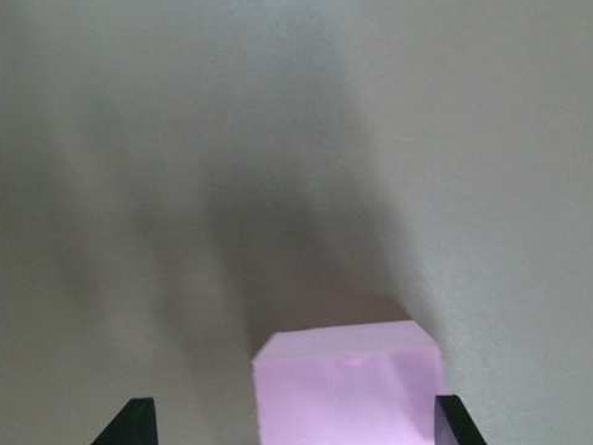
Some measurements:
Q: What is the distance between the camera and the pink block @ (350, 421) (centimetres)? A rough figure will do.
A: Relative to the camera, the pink block @ (350, 421) sits at a depth of 15 cm.
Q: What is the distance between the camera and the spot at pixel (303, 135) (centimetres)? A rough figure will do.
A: Relative to the camera, the spot at pixel (303, 135) sits at a depth of 22 cm.
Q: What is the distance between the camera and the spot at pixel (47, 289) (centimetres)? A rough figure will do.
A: Relative to the camera, the spot at pixel (47, 289) sits at a depth of 22 cm.
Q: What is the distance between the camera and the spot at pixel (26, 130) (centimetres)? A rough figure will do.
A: Relative to the camera, the spot at pixel (26, 130) sits at a depth of 23 cm.
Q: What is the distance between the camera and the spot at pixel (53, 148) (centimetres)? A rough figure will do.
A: Relative to the camera, the spot at pixel (53, 148) sits at a depth of 23 cm.
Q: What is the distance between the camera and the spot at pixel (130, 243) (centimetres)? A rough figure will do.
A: Relative to the camera, the spot at pixel (130, 243) sits at a depth of 22 cm.
